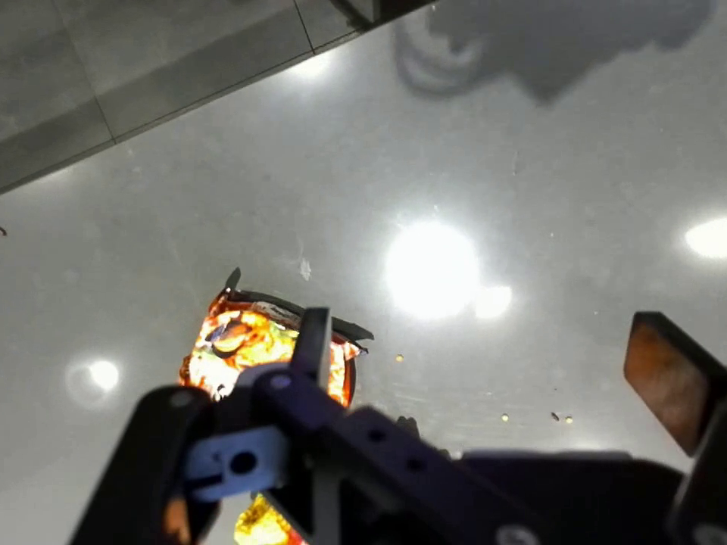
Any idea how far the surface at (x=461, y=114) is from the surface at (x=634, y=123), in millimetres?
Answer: About 137 mm
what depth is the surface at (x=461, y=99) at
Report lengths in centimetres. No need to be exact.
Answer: About 46 cm
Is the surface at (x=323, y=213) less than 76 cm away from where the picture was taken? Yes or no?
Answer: Yes
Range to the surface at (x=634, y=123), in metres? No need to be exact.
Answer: About 0.44 m
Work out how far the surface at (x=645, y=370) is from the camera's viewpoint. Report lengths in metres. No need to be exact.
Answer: About 0.15 m
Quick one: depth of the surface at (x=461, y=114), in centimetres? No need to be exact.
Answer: About 46 cm
